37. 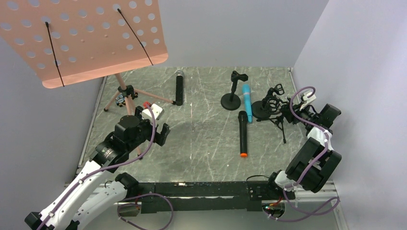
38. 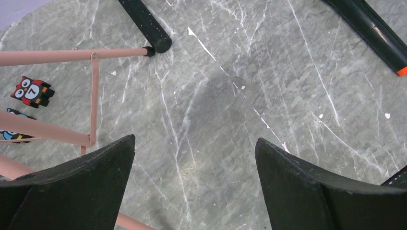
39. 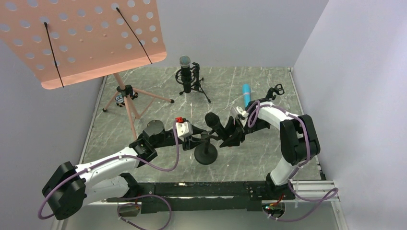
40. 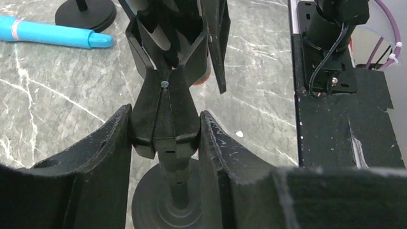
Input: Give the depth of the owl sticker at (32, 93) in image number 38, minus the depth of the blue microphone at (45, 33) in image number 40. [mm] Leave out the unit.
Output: -64
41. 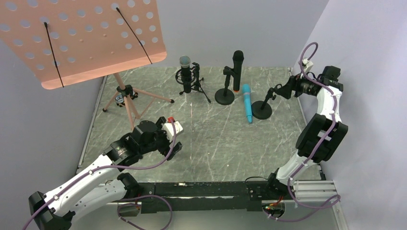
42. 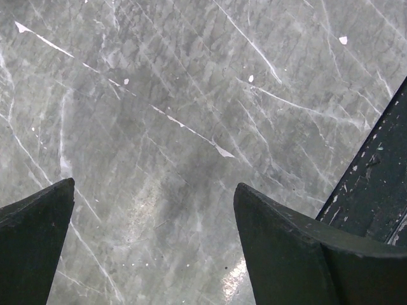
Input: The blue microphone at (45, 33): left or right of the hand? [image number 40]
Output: left
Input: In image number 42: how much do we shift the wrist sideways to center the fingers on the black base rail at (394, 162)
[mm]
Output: right by 237
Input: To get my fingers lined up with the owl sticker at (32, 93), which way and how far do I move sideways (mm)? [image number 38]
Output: left by 332
